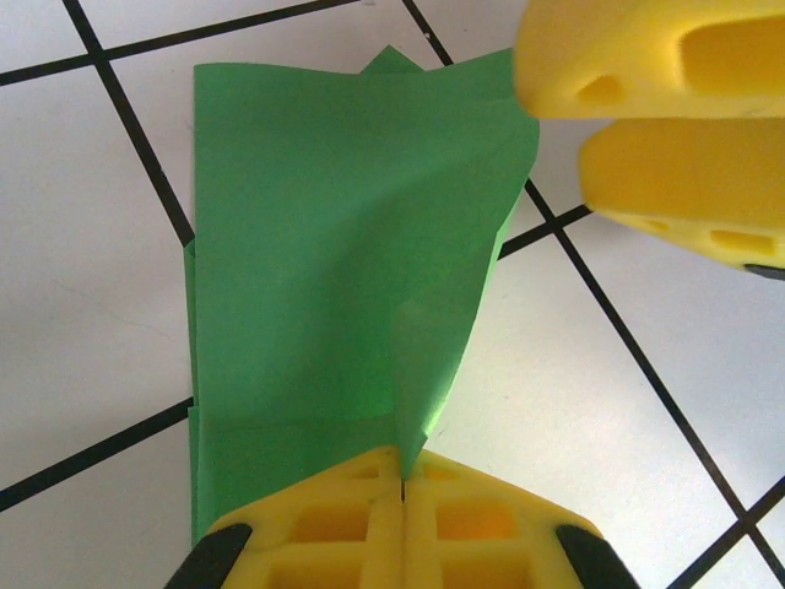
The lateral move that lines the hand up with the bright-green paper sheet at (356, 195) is 1.1 cm to the left.
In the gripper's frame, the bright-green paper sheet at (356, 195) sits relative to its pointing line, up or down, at 3.7 cm up.
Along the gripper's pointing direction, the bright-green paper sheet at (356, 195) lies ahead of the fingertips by 6.7 cm.
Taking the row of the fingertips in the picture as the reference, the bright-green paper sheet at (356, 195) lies above it.
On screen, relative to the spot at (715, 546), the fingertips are higher.
